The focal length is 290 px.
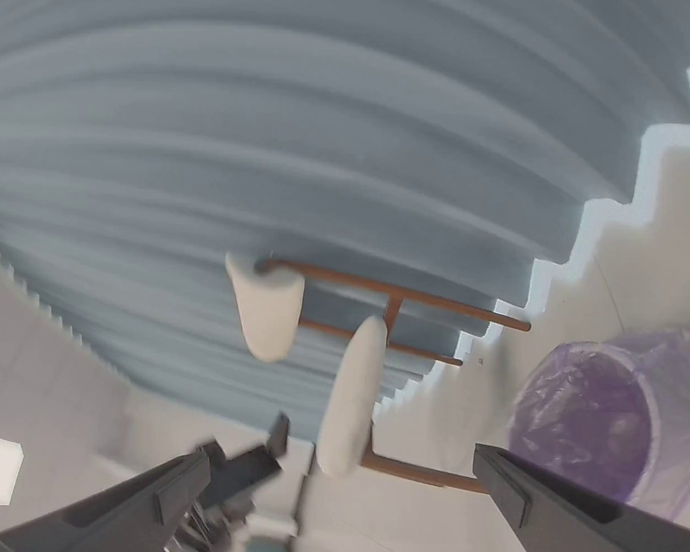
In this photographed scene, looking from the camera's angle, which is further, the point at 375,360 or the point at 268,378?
the point at 268,378

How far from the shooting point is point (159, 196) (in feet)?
2.189

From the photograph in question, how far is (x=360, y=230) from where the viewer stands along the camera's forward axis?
2.276 ft

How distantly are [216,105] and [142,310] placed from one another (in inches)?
43.77

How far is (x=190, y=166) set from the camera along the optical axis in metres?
0.642

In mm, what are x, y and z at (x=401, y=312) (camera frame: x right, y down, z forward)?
(187, 119, 934)

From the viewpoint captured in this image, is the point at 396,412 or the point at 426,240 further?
the point at 396,412

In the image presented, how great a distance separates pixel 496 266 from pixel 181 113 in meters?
0.812

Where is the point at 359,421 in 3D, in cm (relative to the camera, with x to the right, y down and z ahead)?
(2.5, 25.2, 46.3)

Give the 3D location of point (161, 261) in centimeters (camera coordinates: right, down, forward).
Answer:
(-63.5, -6.4, 90.8)

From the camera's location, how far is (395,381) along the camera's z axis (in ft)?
4.402

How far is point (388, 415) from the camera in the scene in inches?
60.22

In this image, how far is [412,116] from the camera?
20.48 inches

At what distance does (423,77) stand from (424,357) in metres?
0.870

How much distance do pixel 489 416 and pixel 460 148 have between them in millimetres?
692

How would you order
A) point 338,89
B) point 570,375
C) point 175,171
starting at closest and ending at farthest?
point 570,375, point 338,89, point 175,171

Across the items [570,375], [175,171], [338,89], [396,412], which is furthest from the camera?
[396,412]

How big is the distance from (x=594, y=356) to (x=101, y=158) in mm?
1086

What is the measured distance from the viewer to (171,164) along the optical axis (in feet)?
2.092

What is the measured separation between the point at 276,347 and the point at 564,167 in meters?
0.885

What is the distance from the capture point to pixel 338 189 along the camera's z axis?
2.189ft

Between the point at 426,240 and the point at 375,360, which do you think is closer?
the point at 375,360

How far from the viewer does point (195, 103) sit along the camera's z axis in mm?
497
